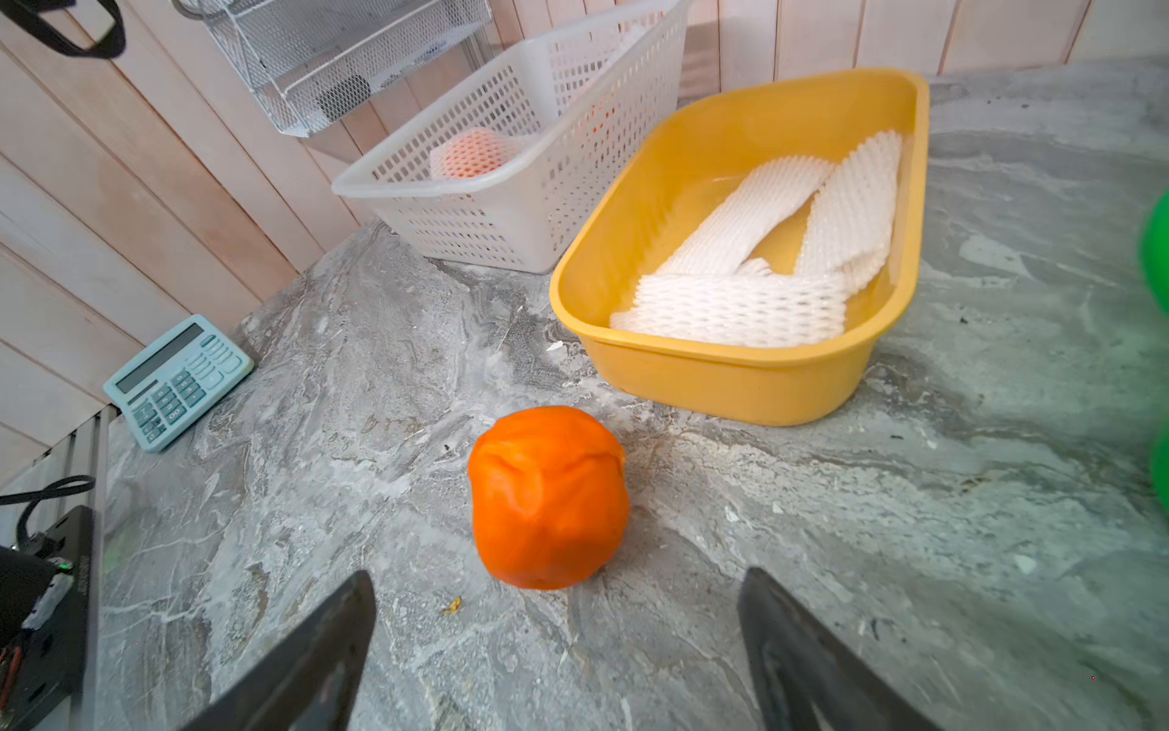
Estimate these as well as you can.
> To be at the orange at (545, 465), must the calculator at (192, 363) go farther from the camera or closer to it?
Closer
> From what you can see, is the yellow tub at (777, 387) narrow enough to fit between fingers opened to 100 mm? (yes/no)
No
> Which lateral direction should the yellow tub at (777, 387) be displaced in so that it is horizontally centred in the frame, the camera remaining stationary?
Left
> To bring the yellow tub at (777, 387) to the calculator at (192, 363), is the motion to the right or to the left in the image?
Left
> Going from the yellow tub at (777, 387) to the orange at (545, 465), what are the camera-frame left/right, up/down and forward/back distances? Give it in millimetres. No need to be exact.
97 mm to the left / 27 mm down / 15 mm back
